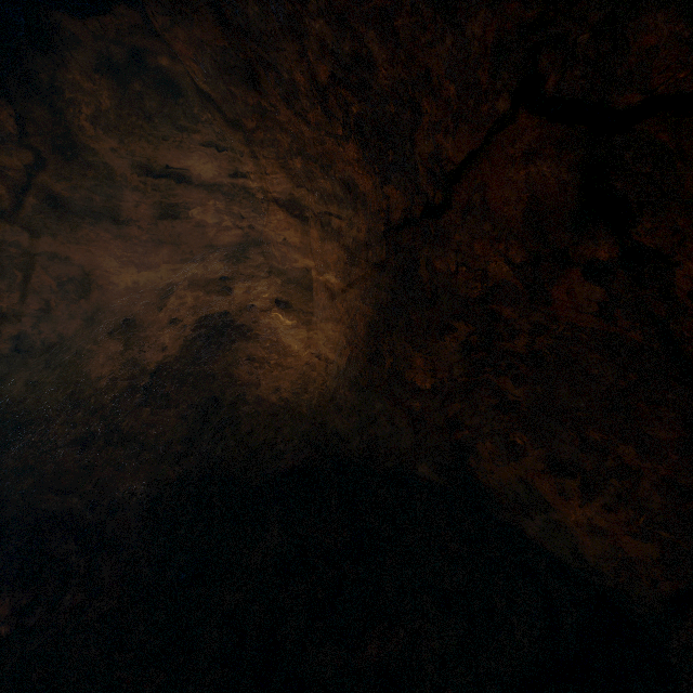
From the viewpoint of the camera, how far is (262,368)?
162 inches

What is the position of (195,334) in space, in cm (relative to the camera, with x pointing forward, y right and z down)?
(472, -206, -17)

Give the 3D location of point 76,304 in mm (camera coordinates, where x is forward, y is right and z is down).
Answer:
(5418, -4224, -652)

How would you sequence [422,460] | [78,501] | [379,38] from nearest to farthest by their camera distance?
1. [379,38]
2. [422,460]
3. [78,501]

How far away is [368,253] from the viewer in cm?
343

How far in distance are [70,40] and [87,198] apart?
1872 mm

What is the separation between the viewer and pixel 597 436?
204 centimetres

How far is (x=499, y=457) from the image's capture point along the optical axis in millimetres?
2568

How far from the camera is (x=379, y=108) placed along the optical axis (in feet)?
8.27

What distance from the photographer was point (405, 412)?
2.73 metres

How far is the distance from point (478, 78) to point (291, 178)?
3.21 m

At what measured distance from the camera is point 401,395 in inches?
106

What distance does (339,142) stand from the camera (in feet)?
10.3

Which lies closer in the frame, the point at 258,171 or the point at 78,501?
the point at 78,501

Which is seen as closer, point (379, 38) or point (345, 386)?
point (379, 38)

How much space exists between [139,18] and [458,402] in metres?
5.12

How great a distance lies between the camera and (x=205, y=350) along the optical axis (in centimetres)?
449

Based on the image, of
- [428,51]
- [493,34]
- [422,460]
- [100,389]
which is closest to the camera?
[493,34]

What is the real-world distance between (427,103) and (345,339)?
2.17m

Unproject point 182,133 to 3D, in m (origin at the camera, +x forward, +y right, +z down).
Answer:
(5.38, -2.55, -3.30)

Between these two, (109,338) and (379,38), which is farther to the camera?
(109,338)

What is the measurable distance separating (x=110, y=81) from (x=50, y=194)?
1768 mm

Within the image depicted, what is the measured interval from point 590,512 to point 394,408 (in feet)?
4.53
